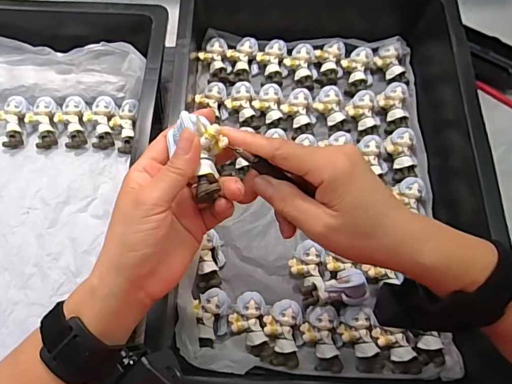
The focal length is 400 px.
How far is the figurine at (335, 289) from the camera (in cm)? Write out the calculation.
Edge pixels: (303, 297), (367, 283)
Physical span ≈ 6.3 cm
Span in pixels = √((367 − 303)² + (297 − 283)²) = 66 px
Depth = focal length × physical span ÷ span in pixels = 400 × 6.3 ÷ 66 = 38.2 cm
